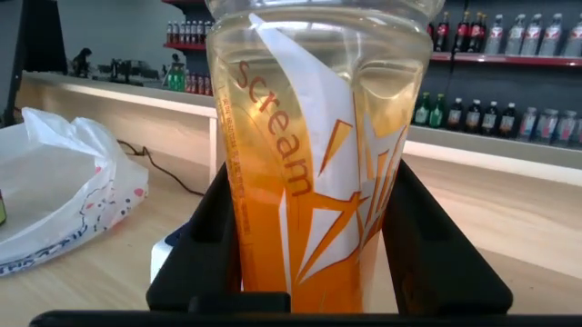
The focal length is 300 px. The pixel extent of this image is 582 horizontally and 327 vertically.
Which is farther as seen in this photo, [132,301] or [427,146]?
[427,146]

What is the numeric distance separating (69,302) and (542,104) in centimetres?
208.7

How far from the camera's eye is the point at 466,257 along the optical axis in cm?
7.4

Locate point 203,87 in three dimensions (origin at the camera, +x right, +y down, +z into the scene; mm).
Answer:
(-705, -639, 2462)

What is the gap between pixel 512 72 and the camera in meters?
1.608

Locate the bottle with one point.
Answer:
(318, 163)

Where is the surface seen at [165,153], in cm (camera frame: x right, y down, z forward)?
(-32.2, -2.9, 78.5)

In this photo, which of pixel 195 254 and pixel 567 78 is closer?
pixel 195 254

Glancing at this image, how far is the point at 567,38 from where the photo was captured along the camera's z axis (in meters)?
1.354

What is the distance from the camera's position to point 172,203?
0.512 metres

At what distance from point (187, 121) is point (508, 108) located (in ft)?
5.319

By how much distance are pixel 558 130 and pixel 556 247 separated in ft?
4.708

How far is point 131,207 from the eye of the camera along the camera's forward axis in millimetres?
473

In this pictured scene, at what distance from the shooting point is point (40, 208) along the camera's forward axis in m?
0.442

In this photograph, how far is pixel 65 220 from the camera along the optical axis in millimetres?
368

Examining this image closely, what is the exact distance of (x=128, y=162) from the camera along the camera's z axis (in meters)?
0.481

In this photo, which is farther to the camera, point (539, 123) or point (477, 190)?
point (539, 123)

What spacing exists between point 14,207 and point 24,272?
16.7 centimetres
